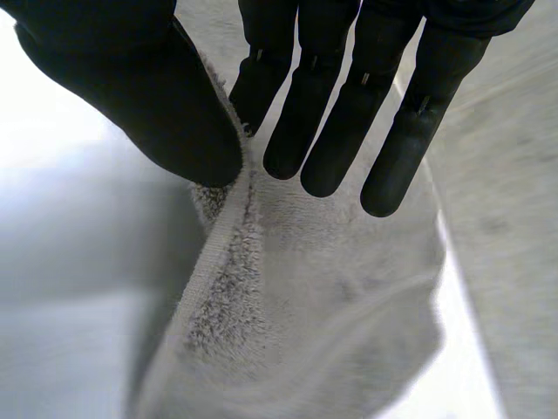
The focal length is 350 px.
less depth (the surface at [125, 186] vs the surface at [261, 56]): the surface at [261, 56]
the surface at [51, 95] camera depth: 17.7 cm
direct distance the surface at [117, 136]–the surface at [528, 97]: 58.6 cm
